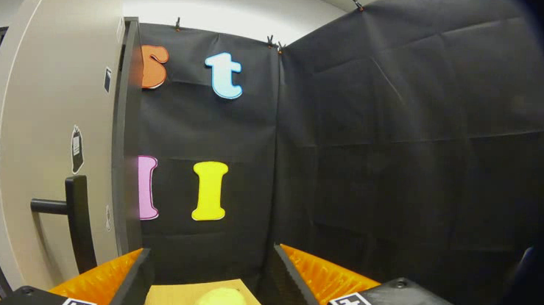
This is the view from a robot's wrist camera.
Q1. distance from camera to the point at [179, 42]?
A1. About 31.6 inches from the camera.

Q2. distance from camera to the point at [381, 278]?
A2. About 20.7 inches from the camera.

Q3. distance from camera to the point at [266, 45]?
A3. About 40.4 inches from the camera.

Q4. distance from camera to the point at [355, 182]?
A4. About 26.7 inches from the camera.

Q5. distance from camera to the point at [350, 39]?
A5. About 27.7 inches from the camera.

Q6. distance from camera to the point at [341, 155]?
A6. About 28.8 inches from the camera.

